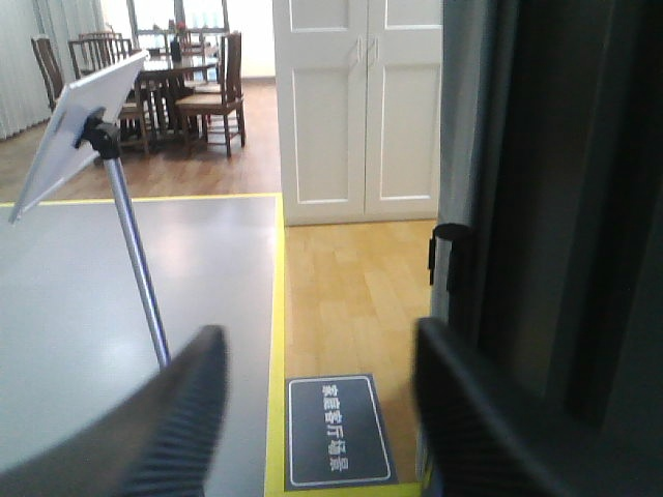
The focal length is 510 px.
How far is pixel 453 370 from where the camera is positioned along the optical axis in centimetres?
9.4

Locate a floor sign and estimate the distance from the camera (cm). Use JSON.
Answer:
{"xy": [339, 429], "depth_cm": 156.1}

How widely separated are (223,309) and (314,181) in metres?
1.023

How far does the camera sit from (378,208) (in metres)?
2.991

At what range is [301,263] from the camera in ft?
8.455

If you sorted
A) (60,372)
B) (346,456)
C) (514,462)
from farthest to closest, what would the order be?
(60,372)
(346,456)
(514,462)

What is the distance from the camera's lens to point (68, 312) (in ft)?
7.235

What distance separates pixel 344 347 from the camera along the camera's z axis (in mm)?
1933

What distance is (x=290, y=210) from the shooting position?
2976 millimetres

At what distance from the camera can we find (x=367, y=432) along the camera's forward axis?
5.085 ft

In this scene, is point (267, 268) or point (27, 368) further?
point (267, 268)

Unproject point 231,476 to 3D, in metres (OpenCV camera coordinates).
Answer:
(-0.234, 0.675, 1.410)

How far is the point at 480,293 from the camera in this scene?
0.883 meters

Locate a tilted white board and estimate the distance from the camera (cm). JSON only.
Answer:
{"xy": [73, 128], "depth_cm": 71.5}

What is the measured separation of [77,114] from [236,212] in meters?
2.505

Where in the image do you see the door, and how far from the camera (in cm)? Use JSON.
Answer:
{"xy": [404, 124], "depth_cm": 280.0}

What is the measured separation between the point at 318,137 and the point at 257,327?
119.8cm

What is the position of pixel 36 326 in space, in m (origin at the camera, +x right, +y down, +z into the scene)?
(-1.140, 0.399, 2.111)

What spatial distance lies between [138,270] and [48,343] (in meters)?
1.424

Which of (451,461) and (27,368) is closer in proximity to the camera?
(451,461)
